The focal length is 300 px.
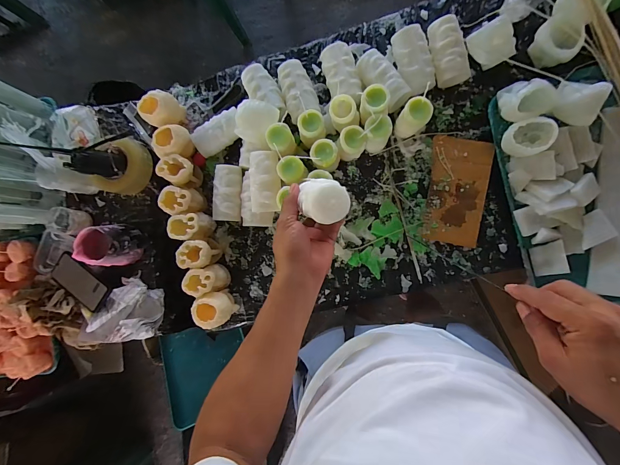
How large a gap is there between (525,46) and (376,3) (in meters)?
1.04

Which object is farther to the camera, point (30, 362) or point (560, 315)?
point (30, 362)

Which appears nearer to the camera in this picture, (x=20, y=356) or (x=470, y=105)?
(x=470, y=105)

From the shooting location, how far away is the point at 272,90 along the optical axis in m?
0.66

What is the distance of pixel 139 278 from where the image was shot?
0.73m

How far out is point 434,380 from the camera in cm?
27.6

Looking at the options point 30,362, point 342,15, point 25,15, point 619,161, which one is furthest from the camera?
point 25,15

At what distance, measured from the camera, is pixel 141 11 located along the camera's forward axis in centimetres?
158.0

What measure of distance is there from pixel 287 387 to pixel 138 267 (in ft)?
1.80

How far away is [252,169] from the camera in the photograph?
2.016 feet

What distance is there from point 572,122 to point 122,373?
2294 millimetres

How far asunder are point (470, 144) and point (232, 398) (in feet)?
2.11

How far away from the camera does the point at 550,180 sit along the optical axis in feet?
1.86

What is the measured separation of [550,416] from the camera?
26.5 cm

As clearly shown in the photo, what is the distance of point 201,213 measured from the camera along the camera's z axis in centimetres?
68.6

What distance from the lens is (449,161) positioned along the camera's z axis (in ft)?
2.10

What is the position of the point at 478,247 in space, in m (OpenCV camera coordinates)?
(0.350, 0.031, 0.627)

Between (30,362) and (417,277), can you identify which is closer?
(417,277)

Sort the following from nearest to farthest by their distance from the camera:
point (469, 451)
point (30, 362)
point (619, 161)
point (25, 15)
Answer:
point (469, 451) → point (619, 161) → point (30, 362) → point (25, 15)

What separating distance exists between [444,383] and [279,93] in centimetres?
62.6

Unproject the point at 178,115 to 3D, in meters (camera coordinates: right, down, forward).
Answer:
(-0.303, -0.270, 0.695)

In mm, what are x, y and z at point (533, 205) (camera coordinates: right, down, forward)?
(426, -52, 577)

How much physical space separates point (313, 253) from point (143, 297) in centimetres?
53.5
